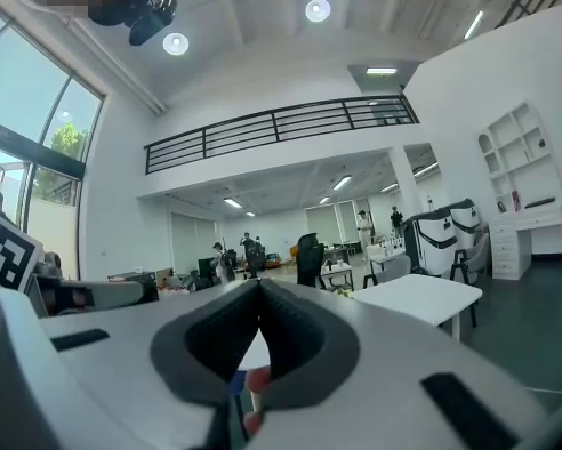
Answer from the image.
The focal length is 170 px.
Prompt: Estimate depth: point (391, 97).
Response: 2.80 m.

Prompt: Estimate the distance that separates point (388, 262) and point (191, 214).
Response: 5.04 m.

Prompt: If I'm looking through this camera, how far away is point (173, 240)?
Response: 3.94 m.

Prompt: Which is closer: point (418, 218), point (173, 265)?
Response: Point (418, 218).

Prompt: How far away does point (330, 70) sit from the point where this was shot?
Response: 2.97 m.

Prompt: What's the distance to point (191, 214) from the camera position?
Response: 4.82 m.

Prompt: how far away is point (388, 262) from the camera in this shot
Response: 2.56 m.

